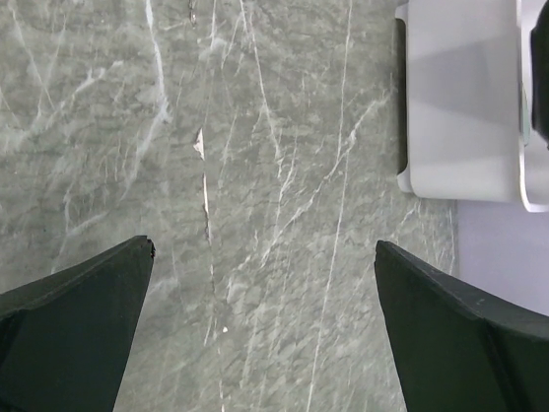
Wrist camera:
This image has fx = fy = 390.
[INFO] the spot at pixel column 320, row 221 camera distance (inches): 17.2
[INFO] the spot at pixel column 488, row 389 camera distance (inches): 2.7
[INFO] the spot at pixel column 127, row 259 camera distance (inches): 4.9
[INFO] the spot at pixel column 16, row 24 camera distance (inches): 9.0
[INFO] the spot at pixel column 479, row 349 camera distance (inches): 2.8
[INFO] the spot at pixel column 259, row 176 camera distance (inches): 14.6
